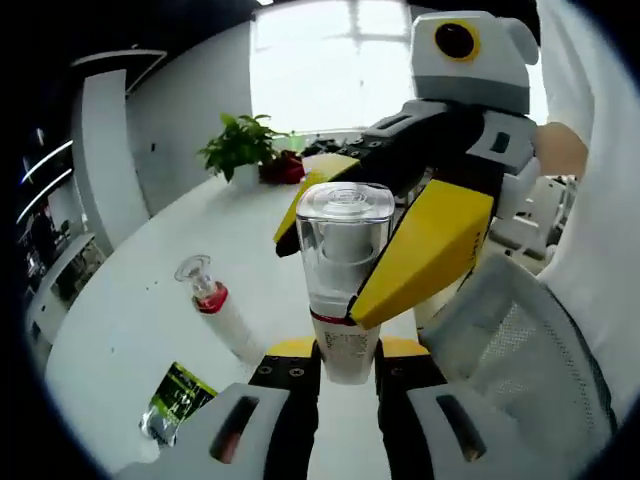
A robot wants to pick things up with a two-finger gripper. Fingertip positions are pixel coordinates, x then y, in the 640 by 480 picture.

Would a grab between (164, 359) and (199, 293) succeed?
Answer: No

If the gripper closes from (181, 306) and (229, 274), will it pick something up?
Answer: Yes

